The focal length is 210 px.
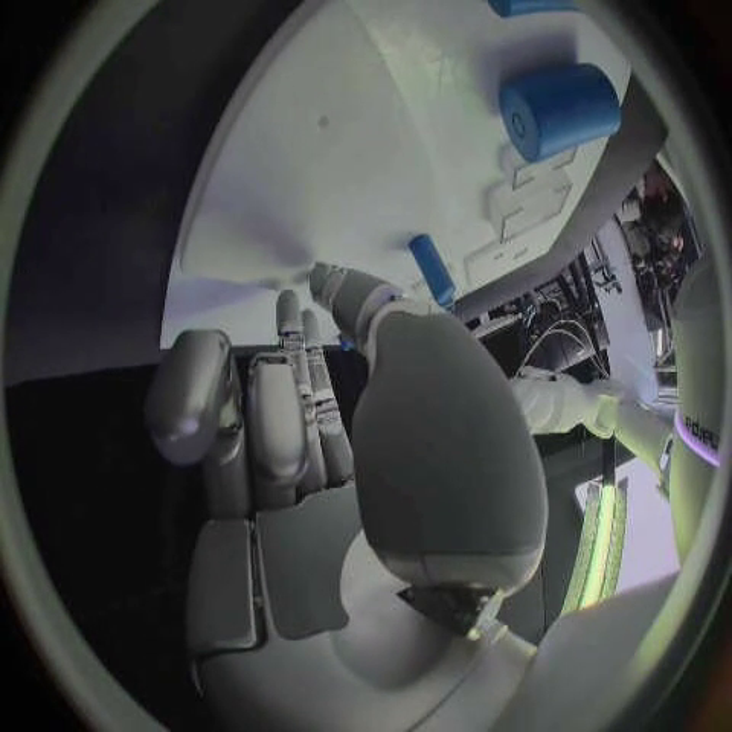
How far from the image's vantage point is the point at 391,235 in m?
0.140

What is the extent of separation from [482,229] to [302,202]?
0.167 meters

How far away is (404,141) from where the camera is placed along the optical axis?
7.3cm

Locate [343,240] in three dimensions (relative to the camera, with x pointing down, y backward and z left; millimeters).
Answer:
(-67, -128, 12)

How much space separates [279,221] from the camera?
94 mm

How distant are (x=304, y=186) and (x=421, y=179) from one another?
0.220 feet

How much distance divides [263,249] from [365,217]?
0.064m

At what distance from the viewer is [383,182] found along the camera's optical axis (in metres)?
0.094

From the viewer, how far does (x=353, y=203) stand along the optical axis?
0.334ft

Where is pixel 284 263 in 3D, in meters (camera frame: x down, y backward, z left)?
(-0.055, -0.125, 0.052)

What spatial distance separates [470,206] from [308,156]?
0.125 metres

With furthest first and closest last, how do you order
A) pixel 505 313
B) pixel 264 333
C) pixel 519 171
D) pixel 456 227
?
pixel 505 313 > pixel 264 333 > pixel 456 227 > pixel 519 171

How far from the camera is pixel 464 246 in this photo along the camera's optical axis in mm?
181

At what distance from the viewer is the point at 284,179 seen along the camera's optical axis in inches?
2.89

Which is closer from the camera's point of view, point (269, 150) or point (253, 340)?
point (269, 150)

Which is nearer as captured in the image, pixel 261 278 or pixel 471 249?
pixel 261 278

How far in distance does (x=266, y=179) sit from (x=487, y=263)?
0.820 ft

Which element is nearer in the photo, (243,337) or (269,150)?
(269,150)

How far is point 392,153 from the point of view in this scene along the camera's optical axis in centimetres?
7.9

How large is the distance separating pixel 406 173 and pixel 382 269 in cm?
8.8

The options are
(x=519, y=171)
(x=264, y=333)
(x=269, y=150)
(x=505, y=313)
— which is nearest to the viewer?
(x=269, y=150)

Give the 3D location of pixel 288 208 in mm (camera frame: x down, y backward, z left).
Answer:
(-64, -89, 37)

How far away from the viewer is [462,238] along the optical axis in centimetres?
16.8
